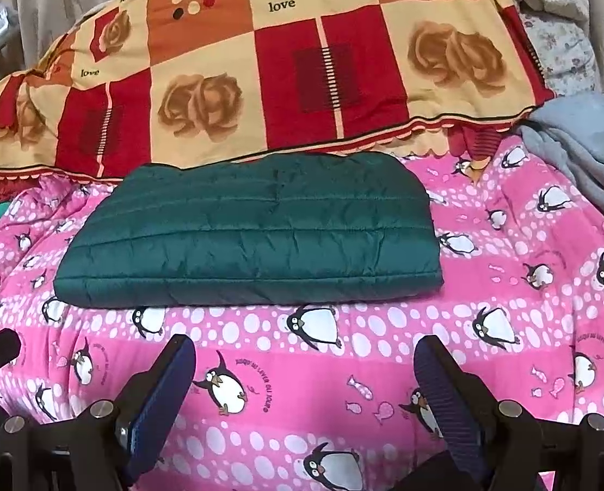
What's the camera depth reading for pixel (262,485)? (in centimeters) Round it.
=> Depth: 25 centimeters.
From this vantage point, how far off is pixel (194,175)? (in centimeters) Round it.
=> 43 centimeters or so.
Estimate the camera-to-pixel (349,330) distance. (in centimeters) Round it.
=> Looks like 32 centimeters.
